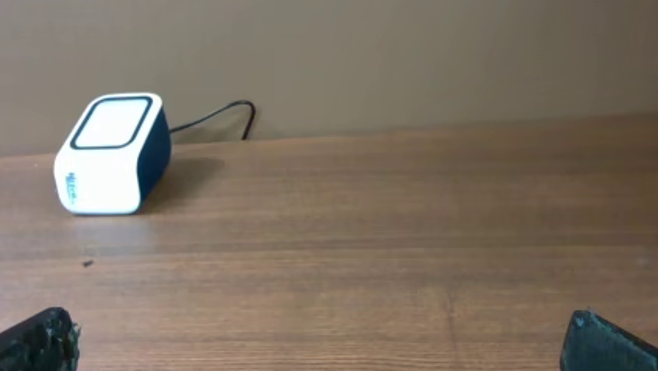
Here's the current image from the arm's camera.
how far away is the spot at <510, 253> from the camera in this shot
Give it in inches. 16.1 in.
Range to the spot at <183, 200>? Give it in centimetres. 52.6 cm.
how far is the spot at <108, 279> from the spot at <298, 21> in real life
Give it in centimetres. 34.3 cm.
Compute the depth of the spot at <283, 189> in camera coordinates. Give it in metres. 0.530 m.
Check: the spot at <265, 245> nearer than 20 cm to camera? No.
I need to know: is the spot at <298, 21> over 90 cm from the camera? No.
